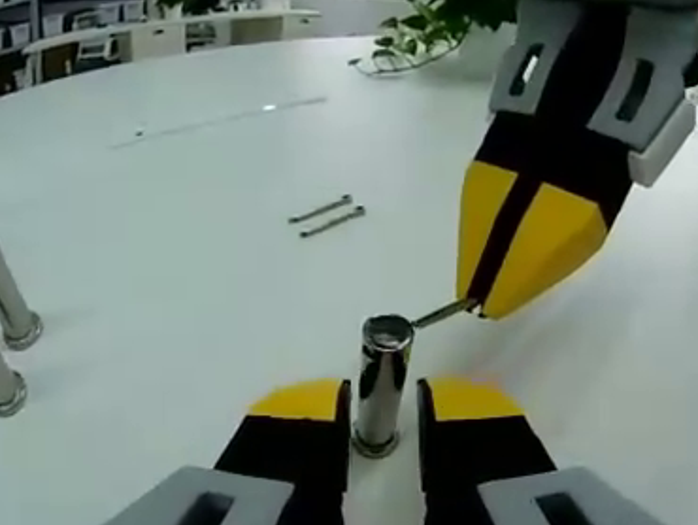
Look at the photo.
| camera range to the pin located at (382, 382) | 4 inches |
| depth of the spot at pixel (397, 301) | 8 inches |
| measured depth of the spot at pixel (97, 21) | 130 inches |
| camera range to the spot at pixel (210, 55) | 32 inches |
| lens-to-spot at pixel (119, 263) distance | 8 inches |
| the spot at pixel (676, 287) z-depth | 8 inches |
